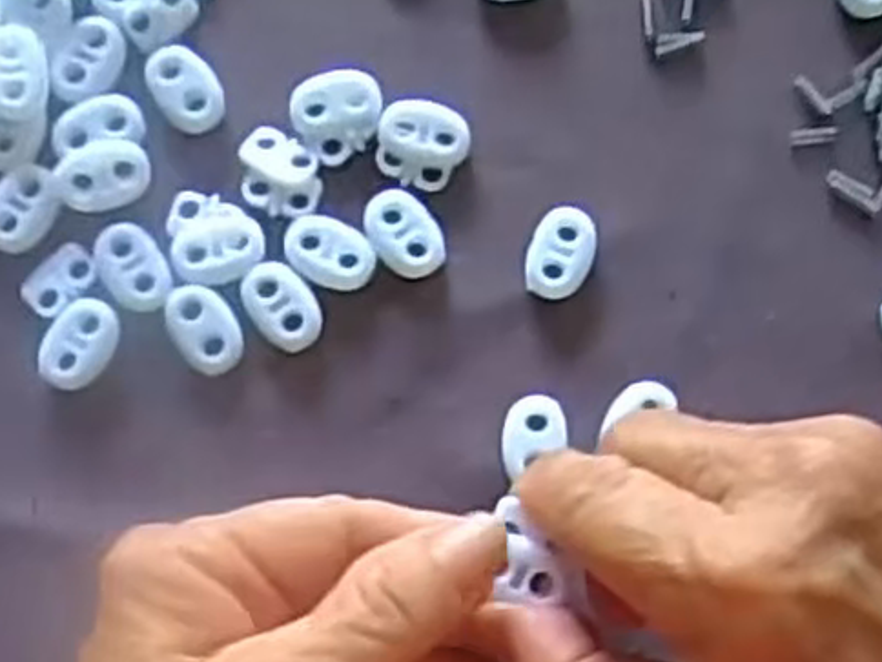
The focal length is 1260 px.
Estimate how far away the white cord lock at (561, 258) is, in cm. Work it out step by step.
Edges: (561, 205), (561, 300)
Physical size ≈ 2.3 cm
Size in pixels = 300 - 205 = 95 px
Depth = focal length · physical size / size in pixels = 1260 · 2.3 / 95 = 30.5 cm
